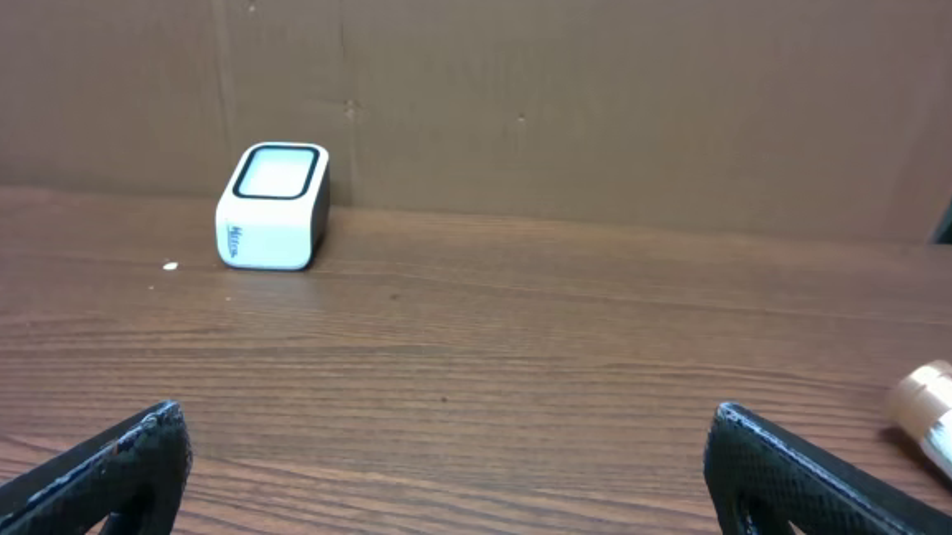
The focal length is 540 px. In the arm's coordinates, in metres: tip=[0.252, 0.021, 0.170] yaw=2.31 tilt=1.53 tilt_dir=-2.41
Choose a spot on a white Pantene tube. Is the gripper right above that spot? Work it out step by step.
White Pantene tube: pixel (934, 395)
Where the gripper would land: below the picture
Error right in the picture ≈ 0.291 m
Error up in the picture ≈ 0.168 m
Picture right, in the arm's axes = (cos(yaw), sin(yaw)) = (cos(2.31), sin(2.31)) = (-0.674, 0.739)
Picture up, in the arm's axes = (-sin(yaw), cos(yaw)) = (-0.739, -0.674)
Move = error right × picture right + error up × picture up = 0.291 × (-0.674, 0.739) + 0.168 × (-0.739, -0.674) = (-0.320, 0.102) m
New position = tip + move = (0.252, 0.021) + (-0.320, 0.102) = (-0.068, 0.123) m
Length of the move = √((-0.320)² + 0.102²) = 0.336 m
Lined up (within 0.02 m)? 0.336 ≥ 0.02, so no
